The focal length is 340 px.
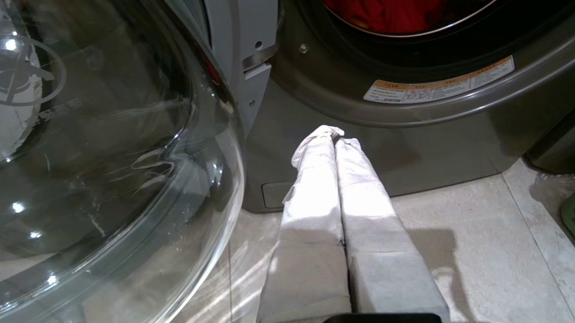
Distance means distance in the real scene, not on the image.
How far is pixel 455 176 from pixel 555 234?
0.261 meters

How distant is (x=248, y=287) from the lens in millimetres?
699

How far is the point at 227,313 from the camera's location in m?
0.674

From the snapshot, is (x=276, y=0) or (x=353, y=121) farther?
(x=353, y=121)

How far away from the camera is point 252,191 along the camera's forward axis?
680mm

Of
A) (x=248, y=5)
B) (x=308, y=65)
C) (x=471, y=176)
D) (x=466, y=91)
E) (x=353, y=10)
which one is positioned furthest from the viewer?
(x=471, y=176)

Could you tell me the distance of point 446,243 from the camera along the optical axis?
2.424 ft

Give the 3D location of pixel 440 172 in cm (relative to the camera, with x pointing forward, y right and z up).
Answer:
(72.3, 32.7, -2.3)

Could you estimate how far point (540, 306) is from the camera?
0.662 metres

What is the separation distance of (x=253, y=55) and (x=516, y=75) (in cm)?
44.9

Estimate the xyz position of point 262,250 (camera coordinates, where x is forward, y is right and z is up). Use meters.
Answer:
(0.741, -0.054, -0.193)

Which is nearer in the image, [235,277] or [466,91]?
[466,91]

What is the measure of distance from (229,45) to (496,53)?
0.420 m

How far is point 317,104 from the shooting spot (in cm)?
49.6

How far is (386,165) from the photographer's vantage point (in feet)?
2.152

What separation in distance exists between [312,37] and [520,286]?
0.662m

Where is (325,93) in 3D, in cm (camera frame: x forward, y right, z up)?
(50.3, 5.6, 9.9)

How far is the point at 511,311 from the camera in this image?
2.162 feet

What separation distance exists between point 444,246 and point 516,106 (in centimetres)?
32.8

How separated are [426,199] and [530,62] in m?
0.373

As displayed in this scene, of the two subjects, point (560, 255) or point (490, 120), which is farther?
point (560, 255)

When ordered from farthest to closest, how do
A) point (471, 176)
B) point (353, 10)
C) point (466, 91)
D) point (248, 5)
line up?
1. point (471, 176)
2. point (353, 10)
3. point (466, 91)
4. point (248, 5)

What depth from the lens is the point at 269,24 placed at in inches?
12.35
